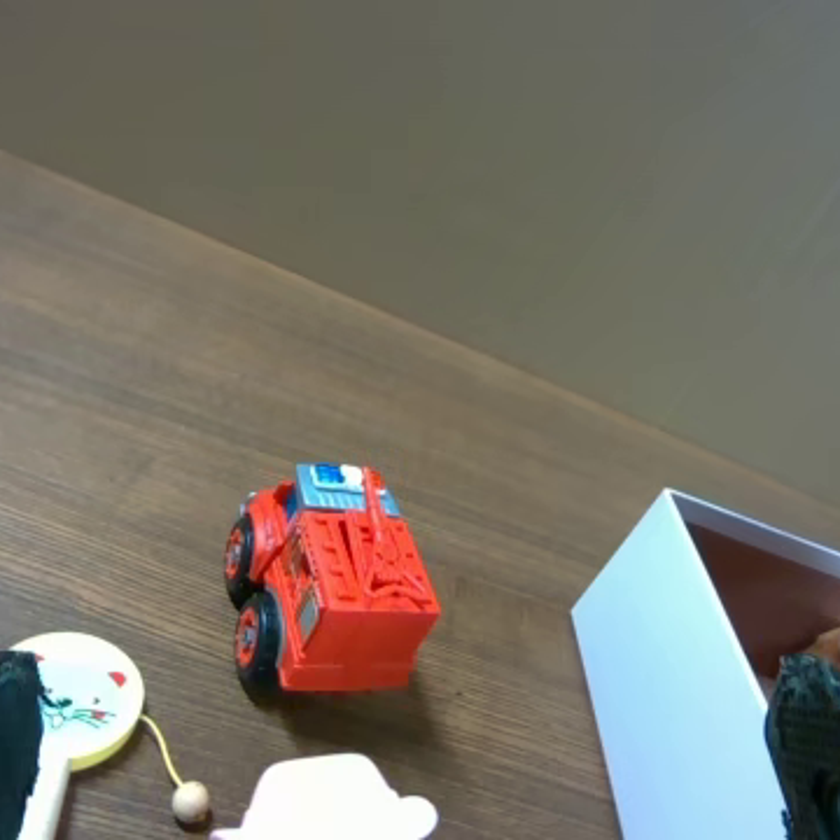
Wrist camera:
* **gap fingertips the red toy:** 165 millimeters
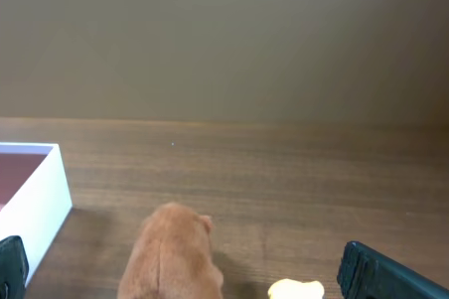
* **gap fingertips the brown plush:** 144 millimeters
